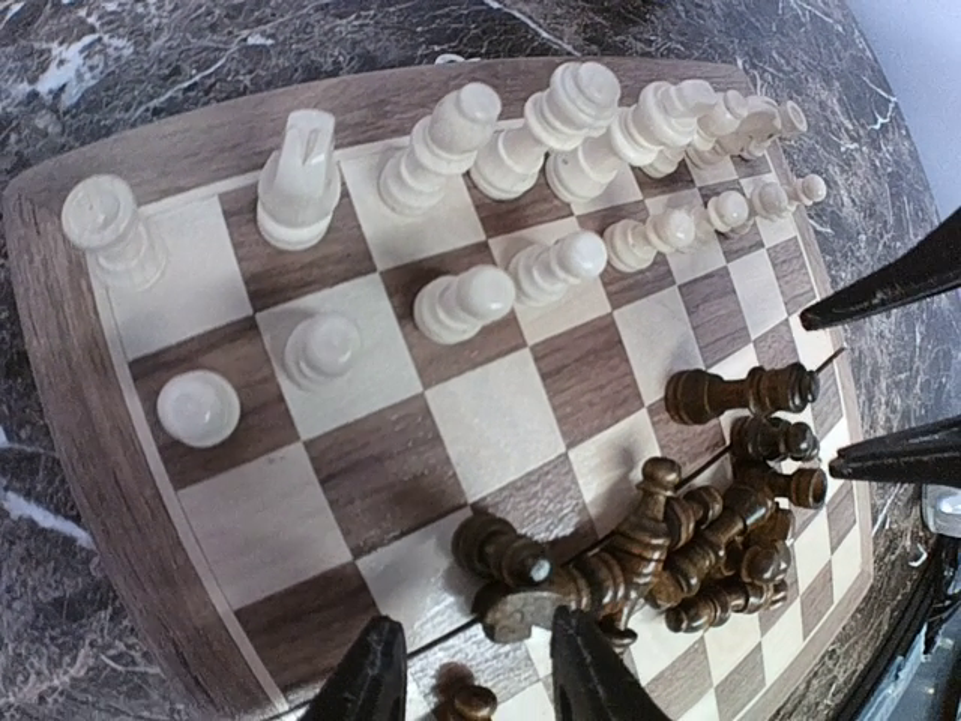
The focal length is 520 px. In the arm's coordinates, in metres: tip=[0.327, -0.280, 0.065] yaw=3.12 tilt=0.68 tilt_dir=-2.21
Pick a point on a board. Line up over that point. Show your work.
Board: pixel (256, 547)
Going straight down, the gripper lands at: (434, 598)
Offset right in the image ~ -0.041 m
Offset up in the image ~ 0.016 m
Image right, in the arm's axes = (cos(yaw), sin(yaw)) = (cos(3.12), sin(3.12)) = (-1.000, 0.022)
Image up, in the arm's axes = (-sin(yaw), cos(yaw)) = (-0.022, -1.000)
Move = offset right * image right + offset up * image up = -0.041 * (-1.000, 0.022) + 0.016 * (-0.022, -1.000) = (0.041, -0.017) m
Target = tip + move = (0.327, -0.280) + (0.041, -0.017) = (0.368, -0.297) m
Length of the move = sqrt(0.041**2 + (-0.017)**2) = 0.044 m
Lined up to begin with (within 0.02 m)? 0.044 >= 0.02, so no
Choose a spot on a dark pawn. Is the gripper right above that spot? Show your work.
Dark pawn: pixel (775, 439)
Going straight down, the gripper lands at: (434, 598)
Offset right in the image ~ 0.110 m
Offset up in the image ~ 0.033 m
Image right, in the arm's axes = (cos(yaw), sin(yaw)) = (cos(3.12), sin(3.12)) = (-1.000, 0.022)
Image up, in the arm's axes = (-sin(yaw), cos(yaw)) = (-0.022, -1.000)
Move = offset right * image right + offset up * image up = 0.110 * (-1.000, 0.022) + 0.033 * (-0.022, -1.000) = (-0.111, -0.031) m
Target = tip + move = (0.327, -0.280) + (-0.111, -0.031) = (0.216, -0.311) m
Length of the move = sqrt((-0.111)**2 + (-0.031)**2) = 0.115 m
Lined up (within 0.02 m)? 0.115 >= 0.02, so no
